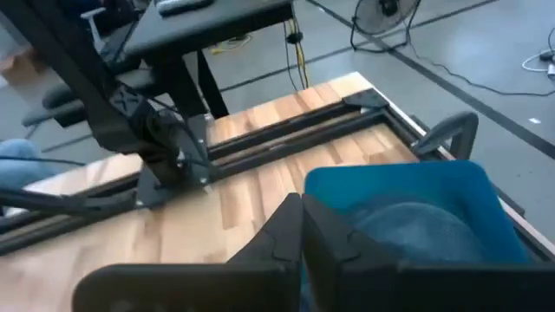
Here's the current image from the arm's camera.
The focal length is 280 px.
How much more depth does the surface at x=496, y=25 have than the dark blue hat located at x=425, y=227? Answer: Roughly 80.0 inches
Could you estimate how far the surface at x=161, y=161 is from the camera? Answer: Roughly 16.5 inches
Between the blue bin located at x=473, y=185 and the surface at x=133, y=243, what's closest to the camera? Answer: The blue bin located at x=473, y=185
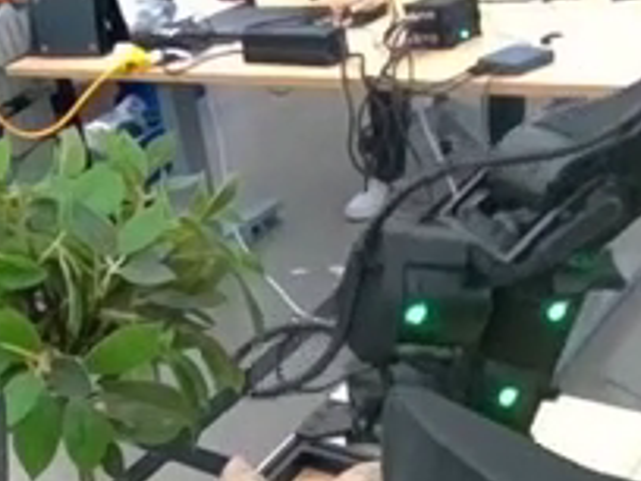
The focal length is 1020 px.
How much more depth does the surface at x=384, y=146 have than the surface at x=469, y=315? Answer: Roughly 77.4 inches
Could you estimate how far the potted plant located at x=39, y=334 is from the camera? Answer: Roughly 18.6 inches
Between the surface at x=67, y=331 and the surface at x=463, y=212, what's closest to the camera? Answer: The surface at x=67, y=331
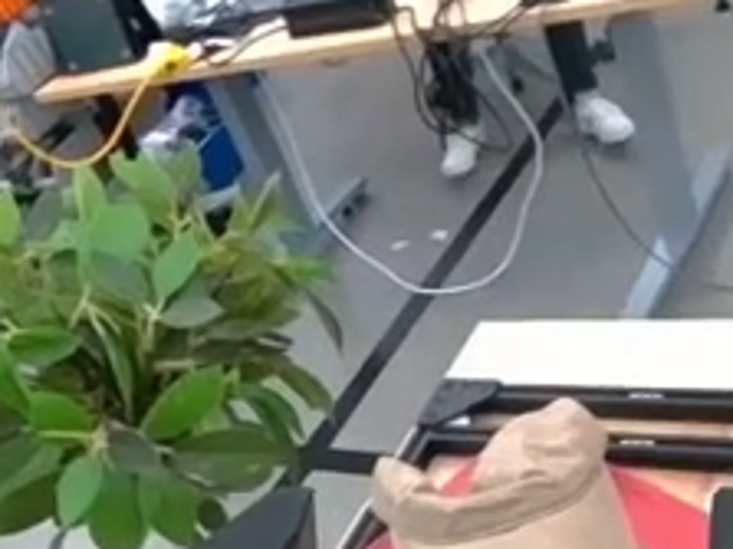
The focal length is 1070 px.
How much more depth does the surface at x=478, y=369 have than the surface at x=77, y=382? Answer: Roughly 21.4 inches
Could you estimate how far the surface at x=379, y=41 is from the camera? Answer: Roughly 92.5 inches
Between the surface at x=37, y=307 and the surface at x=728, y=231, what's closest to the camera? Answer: The surface at x=37, y=307
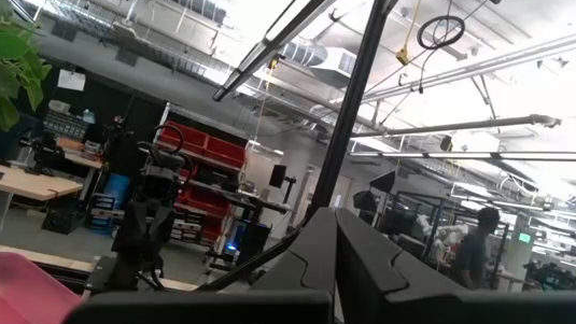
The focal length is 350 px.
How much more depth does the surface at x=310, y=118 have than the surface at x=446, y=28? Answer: Roughly 130.0 inches
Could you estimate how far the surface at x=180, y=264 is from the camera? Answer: Roughly 169.4 inches
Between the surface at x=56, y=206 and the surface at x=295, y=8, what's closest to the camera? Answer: The surface at x=56, y=206
